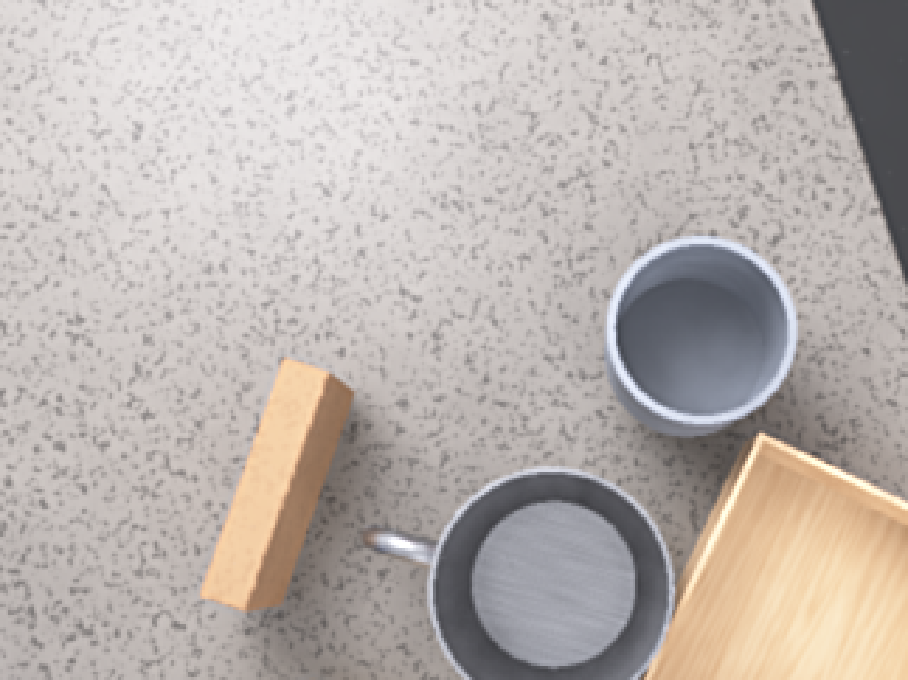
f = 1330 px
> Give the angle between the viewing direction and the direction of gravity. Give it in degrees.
About 10 degrees
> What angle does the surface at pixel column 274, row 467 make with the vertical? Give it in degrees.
About 89 degrees
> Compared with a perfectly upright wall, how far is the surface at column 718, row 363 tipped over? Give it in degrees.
About 90 degrees
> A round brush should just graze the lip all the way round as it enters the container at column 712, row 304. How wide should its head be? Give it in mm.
About 71 mm
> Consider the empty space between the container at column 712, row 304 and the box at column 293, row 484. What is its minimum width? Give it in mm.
About 114 mm
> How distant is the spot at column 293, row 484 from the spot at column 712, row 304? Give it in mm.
About 204 mm
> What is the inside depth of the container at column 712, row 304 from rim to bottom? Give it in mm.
About 64 mm
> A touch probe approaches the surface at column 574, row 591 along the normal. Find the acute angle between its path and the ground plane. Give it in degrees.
About 90 degrees
